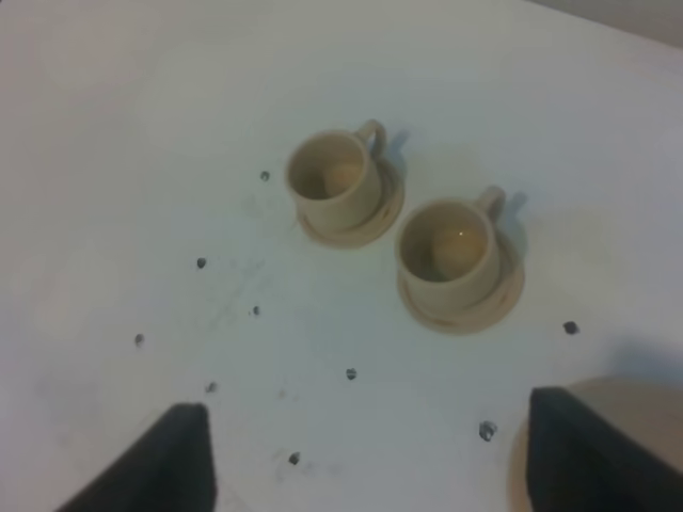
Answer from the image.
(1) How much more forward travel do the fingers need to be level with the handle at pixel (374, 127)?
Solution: About 31.4 cm.
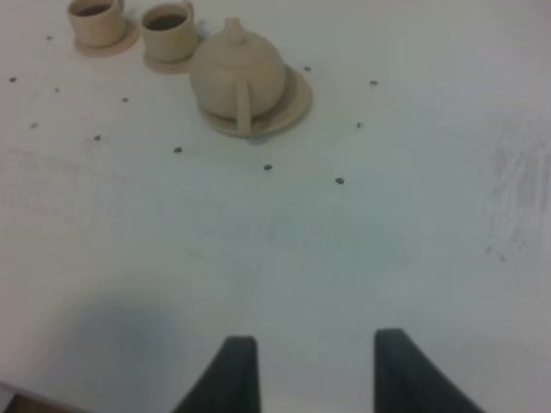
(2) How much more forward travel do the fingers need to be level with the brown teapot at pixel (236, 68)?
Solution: About 39.7 cm.
